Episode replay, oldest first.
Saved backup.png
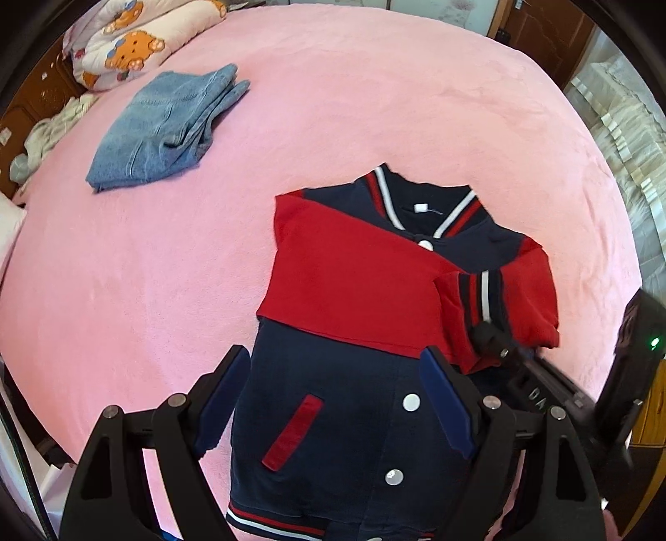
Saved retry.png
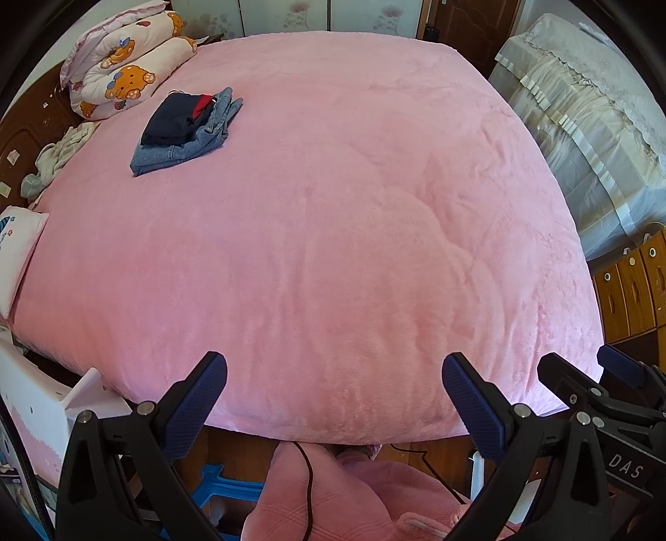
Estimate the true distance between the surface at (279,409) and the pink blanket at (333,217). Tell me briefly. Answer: My estimate is 0.305 meters.
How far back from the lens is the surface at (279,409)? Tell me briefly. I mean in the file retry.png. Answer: Roughly 0.314 meters.
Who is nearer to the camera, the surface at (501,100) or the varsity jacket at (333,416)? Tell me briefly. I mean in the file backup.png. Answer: the varsity jacket at (333,416)
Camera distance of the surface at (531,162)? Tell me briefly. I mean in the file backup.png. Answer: Its depth is about 0.392 meters.
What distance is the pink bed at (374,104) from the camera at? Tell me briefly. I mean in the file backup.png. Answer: 0.383 meters from the camera.
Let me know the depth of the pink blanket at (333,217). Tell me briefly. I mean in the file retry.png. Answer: Approximately 0.408 meters.
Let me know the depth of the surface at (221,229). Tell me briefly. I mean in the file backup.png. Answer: 0.283 meters, roughly.
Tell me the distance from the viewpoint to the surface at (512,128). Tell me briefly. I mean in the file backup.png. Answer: Estimated at 0.432 meters.
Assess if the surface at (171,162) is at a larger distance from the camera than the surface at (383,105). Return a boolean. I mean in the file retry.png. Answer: false
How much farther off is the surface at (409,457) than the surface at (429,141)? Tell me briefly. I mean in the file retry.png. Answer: Roughly 0.198 meters.
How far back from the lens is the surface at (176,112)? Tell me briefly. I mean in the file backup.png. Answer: It's roughly 0.319 meters from the lens.
